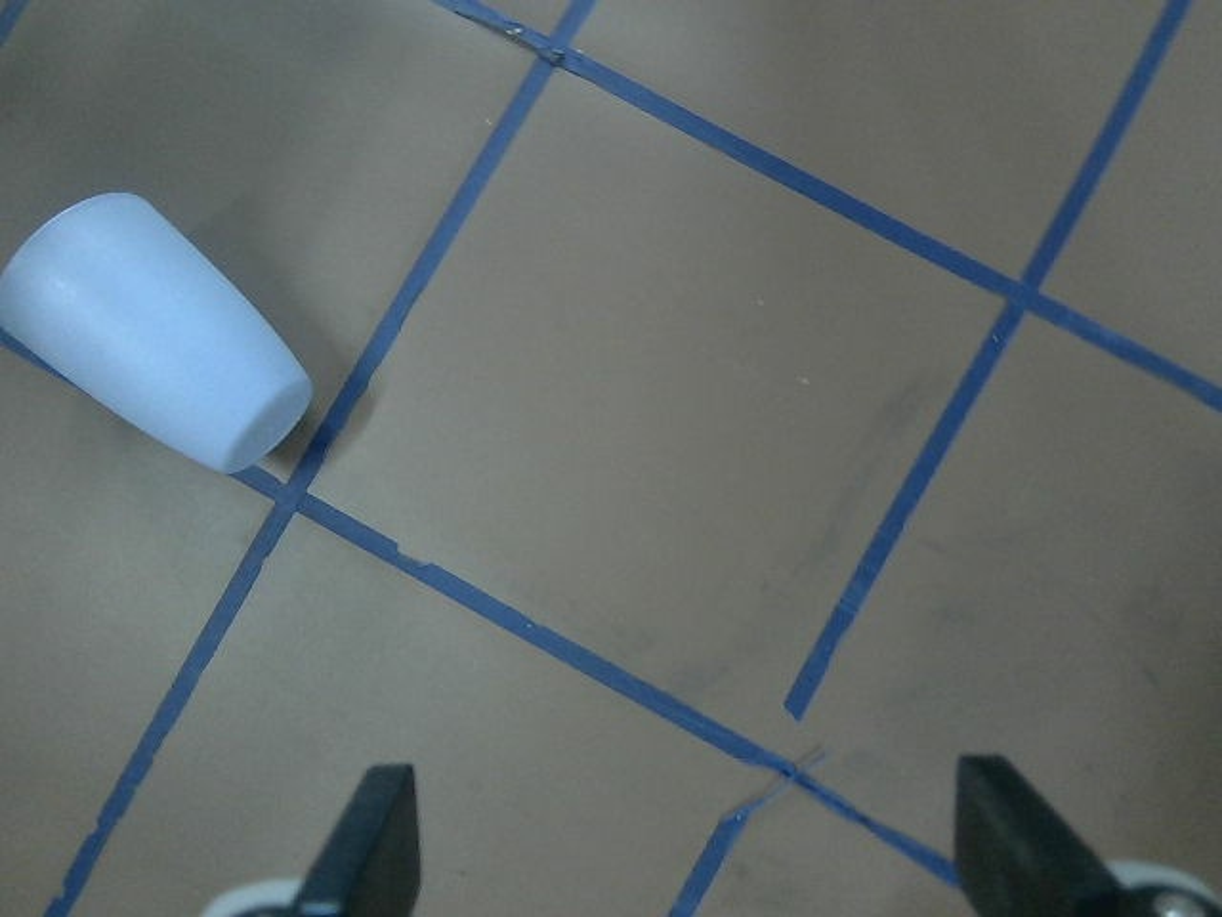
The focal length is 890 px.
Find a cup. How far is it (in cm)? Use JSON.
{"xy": [107, 291], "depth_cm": 33.8}
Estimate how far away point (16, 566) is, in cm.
40.8
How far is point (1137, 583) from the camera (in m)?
0.387
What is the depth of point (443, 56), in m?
0.413
